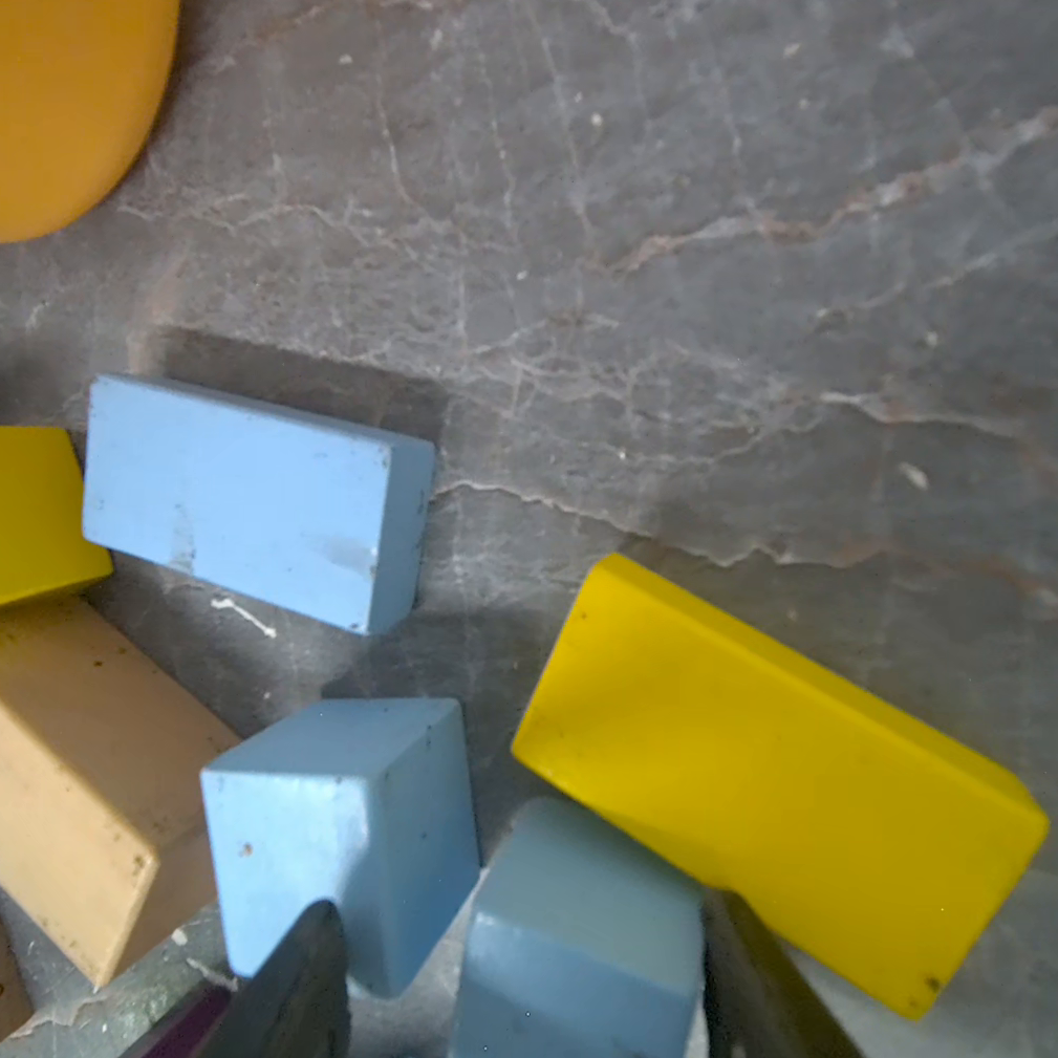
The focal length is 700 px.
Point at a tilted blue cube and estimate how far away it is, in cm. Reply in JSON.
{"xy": [576, 990], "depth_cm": 8.6}
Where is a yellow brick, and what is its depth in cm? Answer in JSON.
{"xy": [770, 773], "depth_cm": 9.0}
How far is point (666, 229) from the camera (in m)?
0.101
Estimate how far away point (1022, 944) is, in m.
0.096
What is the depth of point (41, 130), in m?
0.106
